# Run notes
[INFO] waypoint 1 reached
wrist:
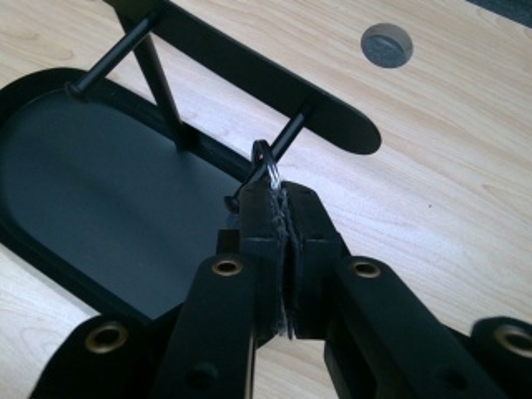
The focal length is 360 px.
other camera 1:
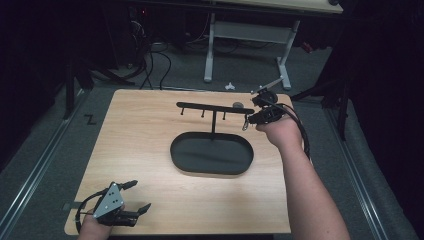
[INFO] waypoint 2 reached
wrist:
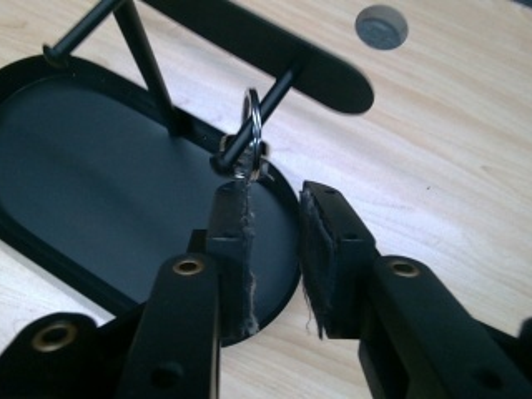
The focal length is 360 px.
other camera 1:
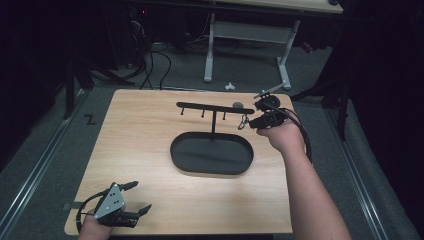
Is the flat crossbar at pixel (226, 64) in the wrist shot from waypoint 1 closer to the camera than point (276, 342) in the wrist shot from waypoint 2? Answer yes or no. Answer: yes
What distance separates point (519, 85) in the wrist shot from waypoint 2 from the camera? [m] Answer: approximately 0.335 m
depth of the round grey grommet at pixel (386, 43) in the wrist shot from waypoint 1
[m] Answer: approximately 0.350 m
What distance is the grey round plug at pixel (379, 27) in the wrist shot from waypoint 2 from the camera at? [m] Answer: approximately 0.344 m
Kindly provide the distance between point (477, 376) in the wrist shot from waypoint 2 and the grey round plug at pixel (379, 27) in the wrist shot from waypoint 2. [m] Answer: approximately 0.356 m
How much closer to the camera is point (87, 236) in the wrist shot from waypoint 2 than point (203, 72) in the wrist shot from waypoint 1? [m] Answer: 0.048 m
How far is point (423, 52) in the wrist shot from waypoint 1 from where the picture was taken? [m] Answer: approximately 0.349 m
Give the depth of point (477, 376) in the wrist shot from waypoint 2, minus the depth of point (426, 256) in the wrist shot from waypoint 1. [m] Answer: -0.253 m
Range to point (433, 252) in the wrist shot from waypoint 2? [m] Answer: approximately 0.296 m
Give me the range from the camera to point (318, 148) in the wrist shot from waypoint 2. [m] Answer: approximately 0.311 m
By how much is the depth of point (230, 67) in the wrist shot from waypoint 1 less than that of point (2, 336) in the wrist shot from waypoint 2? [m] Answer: 0.140 m
